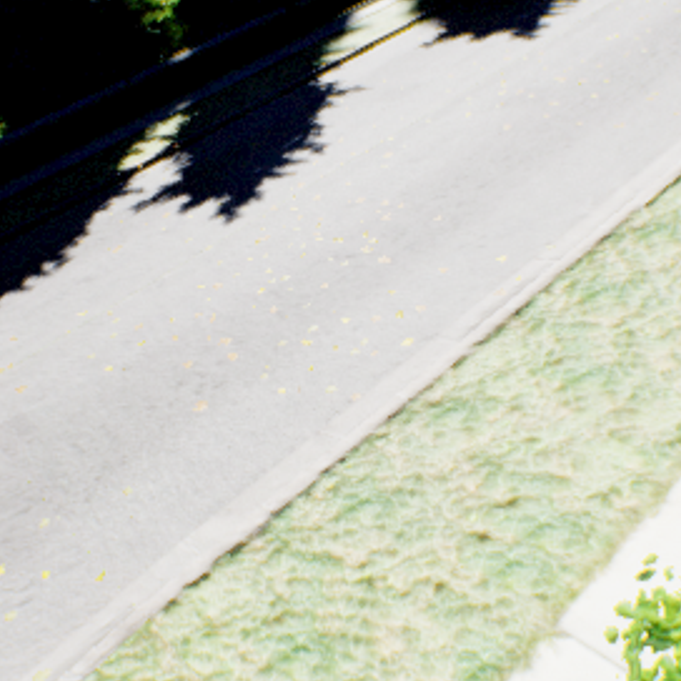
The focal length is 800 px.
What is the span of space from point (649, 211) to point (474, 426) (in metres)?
3.06

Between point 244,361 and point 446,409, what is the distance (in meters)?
2.28

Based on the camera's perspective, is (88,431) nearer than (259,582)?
No

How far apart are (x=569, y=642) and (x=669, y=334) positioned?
2560mm

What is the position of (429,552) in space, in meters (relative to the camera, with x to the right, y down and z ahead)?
(0.51, 1.21, 4.78)

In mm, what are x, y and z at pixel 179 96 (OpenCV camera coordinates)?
(-3572, -5412, 17164)

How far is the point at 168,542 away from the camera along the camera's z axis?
5.67 meters

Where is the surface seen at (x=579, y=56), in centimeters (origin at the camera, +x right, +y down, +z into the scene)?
(353, -424, 1170)

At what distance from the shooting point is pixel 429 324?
6974mm

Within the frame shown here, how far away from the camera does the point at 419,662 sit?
4220mm

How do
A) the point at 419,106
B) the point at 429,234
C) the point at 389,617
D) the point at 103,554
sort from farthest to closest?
the point at 419,106 → the point at 429,234 → the point at 103,554 → the point at 389,617

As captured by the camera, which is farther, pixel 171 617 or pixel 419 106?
pixel 419 106

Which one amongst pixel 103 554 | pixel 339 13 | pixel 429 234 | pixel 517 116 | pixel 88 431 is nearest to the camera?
pixel 103 554

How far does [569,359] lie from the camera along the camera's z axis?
5845 millimetres

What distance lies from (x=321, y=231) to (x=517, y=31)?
23.2ft

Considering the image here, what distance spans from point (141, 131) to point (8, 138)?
260 centimetres

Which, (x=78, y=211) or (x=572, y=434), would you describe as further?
(x=78, y=211)

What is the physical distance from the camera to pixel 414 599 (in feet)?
14.9

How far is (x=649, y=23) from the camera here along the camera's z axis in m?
12.0

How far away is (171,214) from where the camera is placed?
1122cm

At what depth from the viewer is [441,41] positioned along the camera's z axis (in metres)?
14.8

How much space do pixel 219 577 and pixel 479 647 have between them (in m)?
1.72

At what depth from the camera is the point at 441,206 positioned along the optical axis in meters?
8.83
